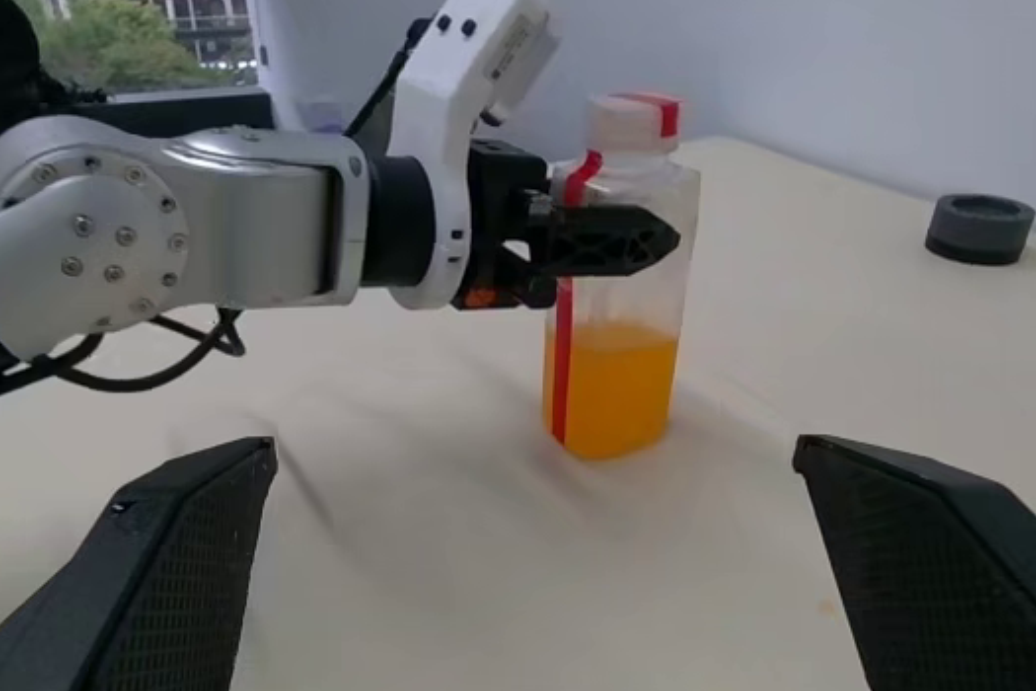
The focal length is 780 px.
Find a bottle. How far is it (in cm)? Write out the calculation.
Location: (620, 283)
Endpoints: (598, 458), (644, 96)
Size in the image = √((644 − 598)² + (458 − 96)²) = 365 px
Physical size ≈ 16.0 cm
Depth = focal length × physical size ÷ size in the image = 780 × 16.0 ÷ 365 = 34.2 cm
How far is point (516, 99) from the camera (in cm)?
26.6
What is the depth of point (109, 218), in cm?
21.8
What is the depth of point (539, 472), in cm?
35.5
